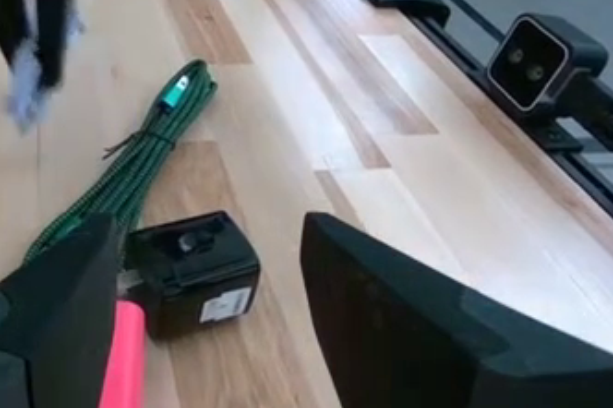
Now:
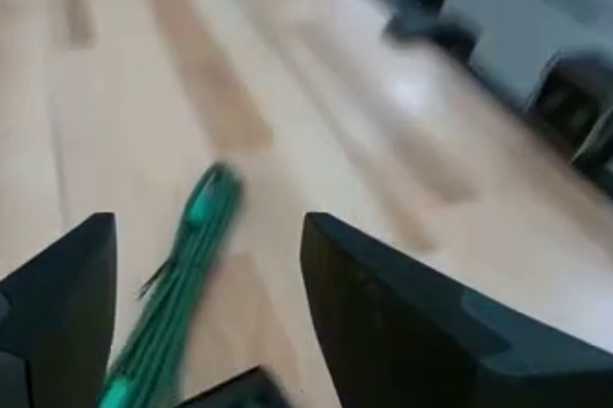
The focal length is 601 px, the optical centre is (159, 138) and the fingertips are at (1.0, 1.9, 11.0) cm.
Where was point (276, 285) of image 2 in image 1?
[238, 173]
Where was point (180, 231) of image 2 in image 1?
[151, 112]
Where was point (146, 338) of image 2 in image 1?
[110, 186]
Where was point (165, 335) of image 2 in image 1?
[129, 186]
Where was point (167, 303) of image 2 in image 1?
[134, 162]
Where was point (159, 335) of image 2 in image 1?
[124, 185]
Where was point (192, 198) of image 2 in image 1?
[167, 88]
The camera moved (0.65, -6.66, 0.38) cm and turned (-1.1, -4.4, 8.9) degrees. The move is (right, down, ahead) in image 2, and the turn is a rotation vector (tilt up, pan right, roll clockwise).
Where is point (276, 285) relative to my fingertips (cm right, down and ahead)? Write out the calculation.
In image 1: (238, 173)
Lens distortion: small
Without the rotation = (238, 173) rotated by (1.1, 4.4, -8.9) degrees = (289, 145)
Parallax in y = 145 - 285 = -140 px
Pixels from centre = 145 - 138 = 7 px
Depth = (focal length * move down - pixels from centre * move ahead) / parallax = (601 * (-6.66) - 7 * 0.38) / (-140) = (-4002.66 - 2.66) / (-140) = -4005.32 / (-140) = 28.6 cm
Right of the camera = (x - centre x) * depth / focal length = (276 - 159) * 28.6 / 601 = 5.6 cm
Down from the camera = (y - centre y) * depth / focal length = (285 - 138) * 28.6 / 601 = 7.0 cm
Offset = (right, down, depth) - fingertips = (5.6, 7.0, 28.6) - (1.0, 1.9, 11.0) = (4.6, 5.1, 17.6) cm
Between the fingers? no
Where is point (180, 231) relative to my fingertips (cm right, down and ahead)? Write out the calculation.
In image 1: (151, 112)
Lens distortion: small
Without the rotation = (151, 112) rotated by (1.1, 4.4, -8.9) degrees = (192, 98)
Parallax in y = 98 - 231 = -133 px
Pixels from centre = 98 - 138 = -40 px
Depth = (focal length * move down - pixels from centre * move ahead) / parallax = (601 * (-6.66) - (-40) * 0.38) / (-133) = (-4002.66 - (-15.2)) / (-133) = -3987.46 / (-133) = 30.0 cm
Right of the camera = (x - centre x) * depth / focal length = (180 - 159) * 30.0 / 601 = 1.0 cm
Down from the camera = (y - centre y) * depth / focal length = (231 - 138) * 30.0 / 601 = 4.6 cm
Offset = (right, down, depth) - fingertips = (1.0, 4.6, 30.0) - (1.0, 1.9, 11.0) = (0.0, 2.7, 19.0) cm
Between the fingers? no
